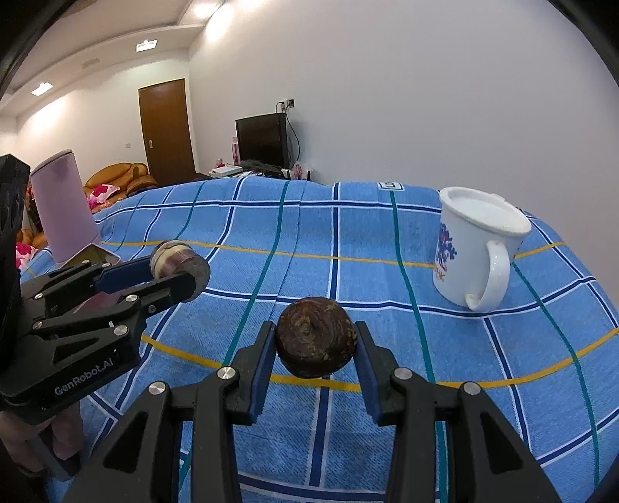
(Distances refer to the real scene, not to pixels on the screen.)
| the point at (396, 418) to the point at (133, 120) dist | 183 inches |
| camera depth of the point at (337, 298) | 9 inches |
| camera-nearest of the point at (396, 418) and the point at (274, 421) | the point at (396, 418) |
